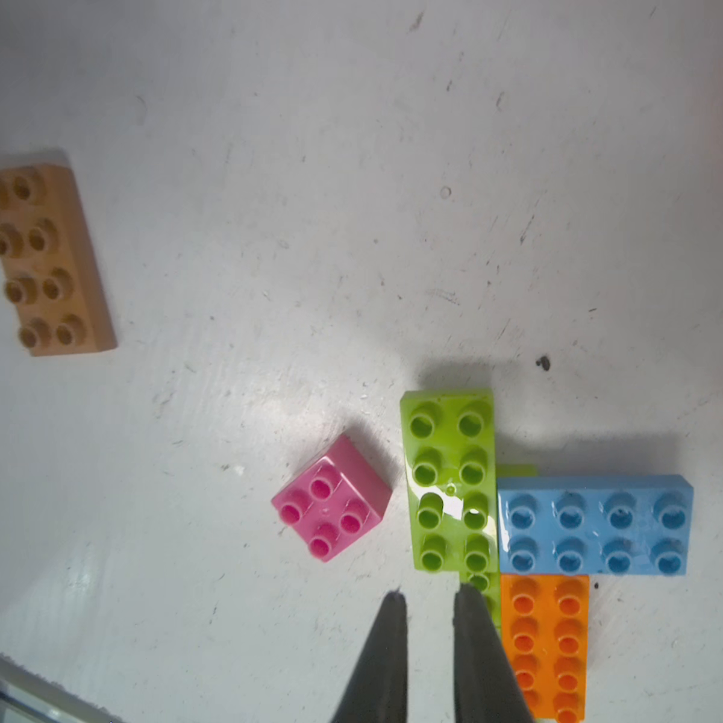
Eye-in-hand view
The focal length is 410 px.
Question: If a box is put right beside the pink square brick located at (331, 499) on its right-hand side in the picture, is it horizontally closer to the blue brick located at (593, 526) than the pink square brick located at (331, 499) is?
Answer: Yes.

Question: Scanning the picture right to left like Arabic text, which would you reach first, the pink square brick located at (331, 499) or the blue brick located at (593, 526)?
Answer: The blue brick.

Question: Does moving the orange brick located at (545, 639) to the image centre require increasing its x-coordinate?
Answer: No.

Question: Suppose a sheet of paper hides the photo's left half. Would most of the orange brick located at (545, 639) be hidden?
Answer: No.

